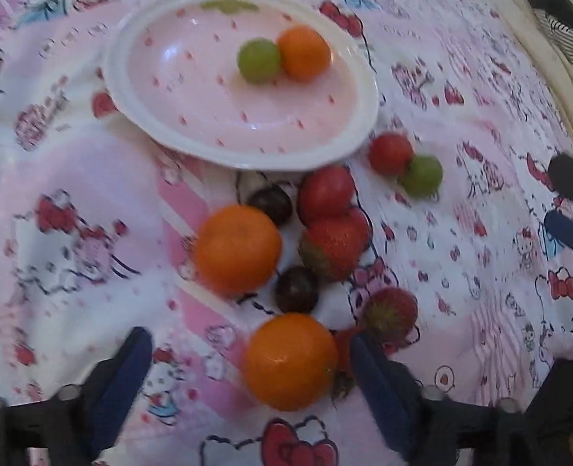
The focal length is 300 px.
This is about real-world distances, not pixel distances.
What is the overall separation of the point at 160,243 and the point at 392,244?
0.469 feet

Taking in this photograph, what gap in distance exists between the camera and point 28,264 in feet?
0.356

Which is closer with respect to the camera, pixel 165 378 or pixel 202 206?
pixel 165 378

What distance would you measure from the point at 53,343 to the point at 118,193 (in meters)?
0.088

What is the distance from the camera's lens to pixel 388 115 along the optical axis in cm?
21.8

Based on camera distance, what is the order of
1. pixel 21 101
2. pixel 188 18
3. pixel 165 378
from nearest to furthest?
pixel 165 378 < pixel 21 101 < pixel 188 18

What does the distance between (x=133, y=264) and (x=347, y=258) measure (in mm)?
110

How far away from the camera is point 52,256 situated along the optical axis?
4.59 inches

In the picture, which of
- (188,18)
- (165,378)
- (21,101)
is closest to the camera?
(165,378)

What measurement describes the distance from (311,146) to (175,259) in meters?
0.109

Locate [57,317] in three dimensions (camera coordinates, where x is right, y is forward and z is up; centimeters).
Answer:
(-11.4, 11.2, -4.1)

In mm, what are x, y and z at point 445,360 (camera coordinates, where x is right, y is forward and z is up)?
(108, 163, -81)

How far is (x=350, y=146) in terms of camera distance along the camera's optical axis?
0.179 metres

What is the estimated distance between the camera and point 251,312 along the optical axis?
142mm

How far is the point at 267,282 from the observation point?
0.151 metres

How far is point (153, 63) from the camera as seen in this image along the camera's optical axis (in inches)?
6.86

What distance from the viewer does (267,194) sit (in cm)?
16.4

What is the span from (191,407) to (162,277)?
6.9cm

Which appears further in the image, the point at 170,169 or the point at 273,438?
the point at 170,169

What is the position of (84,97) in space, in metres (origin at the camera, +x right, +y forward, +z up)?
(-0.129, 0.148, 0.094)

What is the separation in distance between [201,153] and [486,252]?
226 millimetres

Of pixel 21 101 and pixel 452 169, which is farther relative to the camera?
pixel 452 169

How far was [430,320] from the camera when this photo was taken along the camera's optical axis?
174mm
